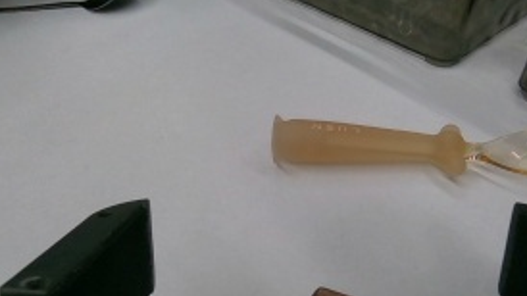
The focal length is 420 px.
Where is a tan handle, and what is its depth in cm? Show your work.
Pixel: (310, 143)
Endpoints: (274, 137), (464, 151)
Apparent span = √((464 - 274)² + (151 - 137)²) = 191 px
True span ≈ 7.7 cm
Distance from the camera = focal length × true span / apparent span = 420 × 7.7 / 191 = 16.9 cm
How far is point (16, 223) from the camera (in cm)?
17.7
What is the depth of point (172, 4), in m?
0.30
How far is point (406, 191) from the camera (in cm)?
16.8
